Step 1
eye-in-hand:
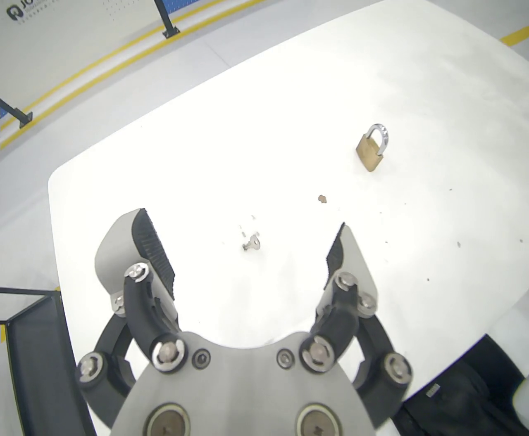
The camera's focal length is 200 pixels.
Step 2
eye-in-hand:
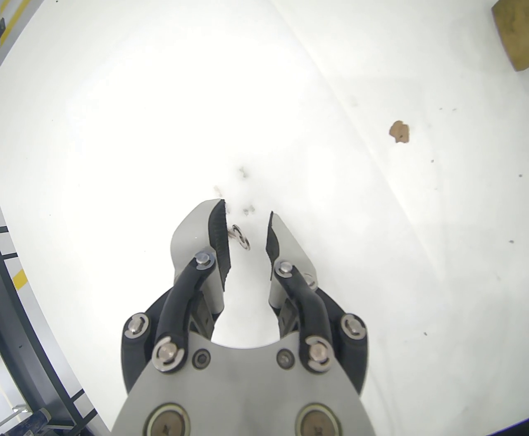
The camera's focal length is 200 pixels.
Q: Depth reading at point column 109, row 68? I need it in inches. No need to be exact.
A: 6 in
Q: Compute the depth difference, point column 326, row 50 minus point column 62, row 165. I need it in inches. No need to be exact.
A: -3 in
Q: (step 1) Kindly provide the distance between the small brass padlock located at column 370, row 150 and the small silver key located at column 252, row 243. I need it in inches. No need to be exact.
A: 8 in
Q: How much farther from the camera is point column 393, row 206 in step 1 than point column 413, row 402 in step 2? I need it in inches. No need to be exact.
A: 5 in
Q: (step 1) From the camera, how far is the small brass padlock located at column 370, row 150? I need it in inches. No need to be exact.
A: 10 in
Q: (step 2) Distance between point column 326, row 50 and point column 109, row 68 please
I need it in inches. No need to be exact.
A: 7 in
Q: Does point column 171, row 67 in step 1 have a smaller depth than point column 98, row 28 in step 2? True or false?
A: False
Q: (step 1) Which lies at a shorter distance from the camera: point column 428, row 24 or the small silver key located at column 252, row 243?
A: The small silver key located at column 252, row 243
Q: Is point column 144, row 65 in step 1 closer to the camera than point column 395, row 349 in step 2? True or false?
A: False
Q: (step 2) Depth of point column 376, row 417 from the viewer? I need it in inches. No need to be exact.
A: 5 in
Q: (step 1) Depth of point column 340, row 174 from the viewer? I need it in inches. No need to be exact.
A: 11 in
